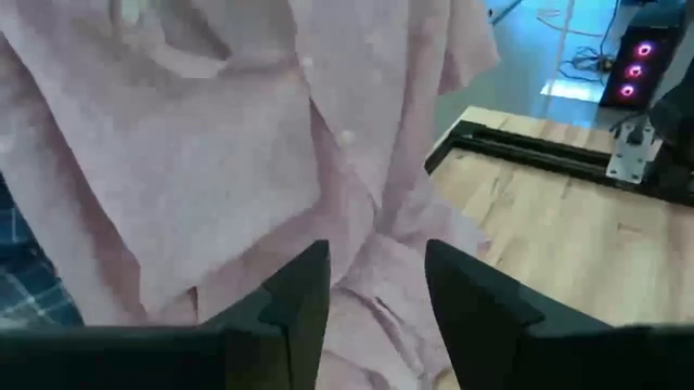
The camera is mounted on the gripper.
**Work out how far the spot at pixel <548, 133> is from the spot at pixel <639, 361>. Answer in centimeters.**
~85cm

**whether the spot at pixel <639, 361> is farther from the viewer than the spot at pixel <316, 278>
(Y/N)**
N

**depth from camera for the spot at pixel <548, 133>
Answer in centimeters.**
~77cm

